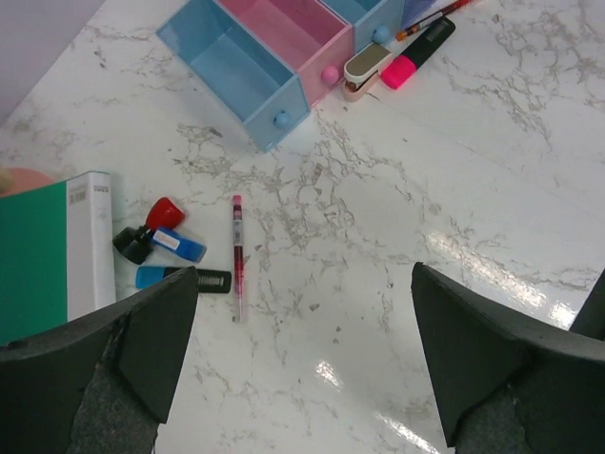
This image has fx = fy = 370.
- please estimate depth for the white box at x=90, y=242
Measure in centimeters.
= 39.7
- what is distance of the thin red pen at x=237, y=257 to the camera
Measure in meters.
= 0.409
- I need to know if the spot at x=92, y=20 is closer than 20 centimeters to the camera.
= no
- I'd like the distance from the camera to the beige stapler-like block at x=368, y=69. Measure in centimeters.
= 40.3
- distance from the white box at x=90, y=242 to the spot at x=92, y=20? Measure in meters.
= 0.339
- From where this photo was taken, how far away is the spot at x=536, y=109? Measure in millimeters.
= 405
